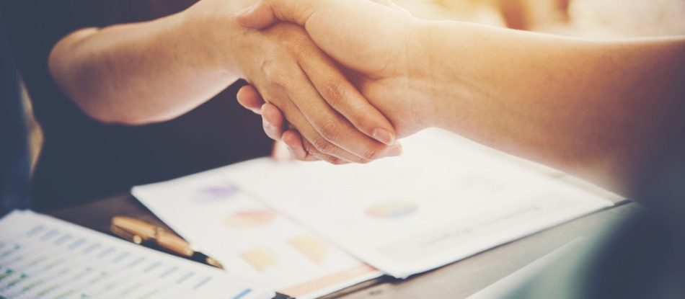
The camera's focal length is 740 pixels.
The real-world width of the gold pen near (157, 238) is close to 1.2 centimeters.
Along the camera's viewing axis, the gold pen near (157, 238) is 51.7 centimeters out.
The estimate for the length of the document near (417, 202) is 30.9 centimeters.
From the viewpoint of this photo, the document near (417, 202) is 56.7 centimeters away.
